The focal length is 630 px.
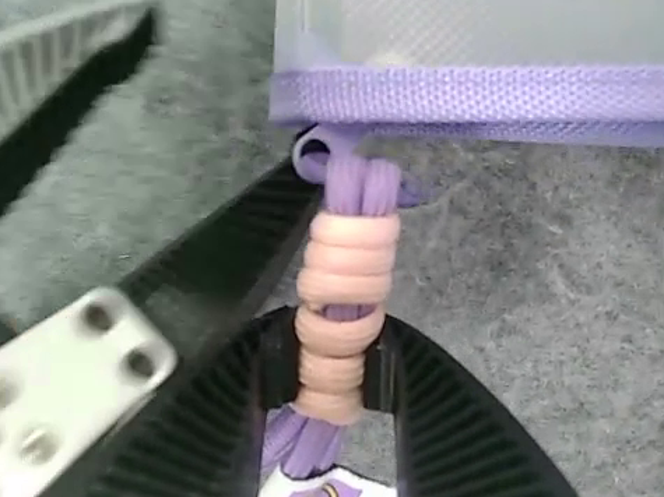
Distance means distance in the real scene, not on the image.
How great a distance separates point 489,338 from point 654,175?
0.080 metres

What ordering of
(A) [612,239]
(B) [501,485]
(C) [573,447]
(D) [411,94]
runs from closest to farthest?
1. (B) [501,485]
2. (D) [411,94]
3. (A) [612,239]
4. (C) [573,447]

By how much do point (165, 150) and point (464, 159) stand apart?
0.099 m

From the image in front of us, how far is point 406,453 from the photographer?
0.093m

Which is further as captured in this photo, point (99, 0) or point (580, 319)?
point (580, 319)

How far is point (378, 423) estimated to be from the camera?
24.6 centimetres

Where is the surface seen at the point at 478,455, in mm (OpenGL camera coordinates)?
(21, -29, -89)

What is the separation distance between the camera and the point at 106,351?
10.4cm

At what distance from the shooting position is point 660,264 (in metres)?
0.213

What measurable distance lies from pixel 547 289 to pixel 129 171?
0.150m

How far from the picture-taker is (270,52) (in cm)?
19.8

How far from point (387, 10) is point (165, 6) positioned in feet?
0.222

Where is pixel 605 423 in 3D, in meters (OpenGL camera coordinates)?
(0.105, -0.067, -0.238)

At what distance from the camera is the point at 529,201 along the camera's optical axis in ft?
0.683

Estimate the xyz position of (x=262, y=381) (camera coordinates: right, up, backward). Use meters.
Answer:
(-0.012, -0.023, -0.111)

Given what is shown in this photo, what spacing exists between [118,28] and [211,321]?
0.061 meters

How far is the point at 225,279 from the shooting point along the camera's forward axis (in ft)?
0.390

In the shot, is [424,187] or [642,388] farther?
[642,388]

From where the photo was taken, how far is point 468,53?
0.191 meters

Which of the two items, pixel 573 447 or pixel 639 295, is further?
pixel 573 447

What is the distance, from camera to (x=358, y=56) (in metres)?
0.193

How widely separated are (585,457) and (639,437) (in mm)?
22

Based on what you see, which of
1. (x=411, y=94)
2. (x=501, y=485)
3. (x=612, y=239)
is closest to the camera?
(x=501, y=485)
